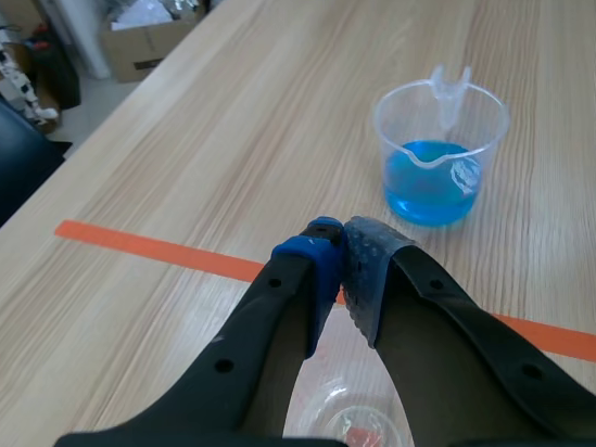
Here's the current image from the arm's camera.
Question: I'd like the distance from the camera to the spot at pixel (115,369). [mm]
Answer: Depth: 307 millimetres.

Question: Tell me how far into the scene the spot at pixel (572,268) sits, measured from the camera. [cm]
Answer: The spot at pixel (572,268) sits about 30.9 centimetres away.

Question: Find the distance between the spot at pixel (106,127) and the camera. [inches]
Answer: Depth: 20.7 inches.

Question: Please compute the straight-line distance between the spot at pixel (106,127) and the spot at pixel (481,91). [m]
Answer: It's about 0.425 metres.

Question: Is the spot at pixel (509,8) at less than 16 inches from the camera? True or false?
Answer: False

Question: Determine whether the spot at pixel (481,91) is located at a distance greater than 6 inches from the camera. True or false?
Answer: True

